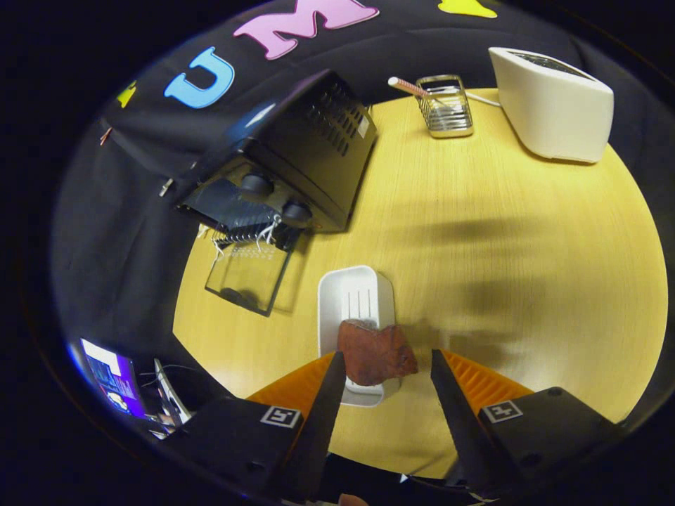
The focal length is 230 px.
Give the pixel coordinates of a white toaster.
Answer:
[553,105]

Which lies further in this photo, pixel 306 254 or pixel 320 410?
pixel 306 254

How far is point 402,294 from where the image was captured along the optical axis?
0.798ft

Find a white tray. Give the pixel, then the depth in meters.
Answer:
(356, 299), 0.261 meters

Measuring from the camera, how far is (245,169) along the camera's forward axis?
0.20 m

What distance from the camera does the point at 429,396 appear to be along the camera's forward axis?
18.0cm

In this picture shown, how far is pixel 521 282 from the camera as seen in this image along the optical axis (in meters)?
0.18

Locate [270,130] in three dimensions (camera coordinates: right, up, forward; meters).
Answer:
(-0.074, 0.140, 0.194)

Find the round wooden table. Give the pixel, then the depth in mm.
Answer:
[524, 281], 174 mm

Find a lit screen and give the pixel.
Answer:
[110, 376]

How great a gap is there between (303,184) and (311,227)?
0.328ft

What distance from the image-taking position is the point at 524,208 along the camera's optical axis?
0.20 metres

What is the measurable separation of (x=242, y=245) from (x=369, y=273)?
35.0cm

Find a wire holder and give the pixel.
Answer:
(446, 105)

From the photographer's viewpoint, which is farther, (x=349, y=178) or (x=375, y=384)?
(x=349, y=178)

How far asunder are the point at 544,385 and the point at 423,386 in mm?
133

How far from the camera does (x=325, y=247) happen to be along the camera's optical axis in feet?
1.11

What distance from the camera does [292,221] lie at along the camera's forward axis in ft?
0.92

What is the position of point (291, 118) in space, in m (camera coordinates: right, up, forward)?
(-0.060, 0.169, 0.211)

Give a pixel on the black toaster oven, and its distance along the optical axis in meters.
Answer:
[306,140], 0.235 meters

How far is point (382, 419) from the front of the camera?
0.19m

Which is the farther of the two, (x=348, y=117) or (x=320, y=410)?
(x=348, y=117)

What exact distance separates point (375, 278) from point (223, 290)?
0.999ft
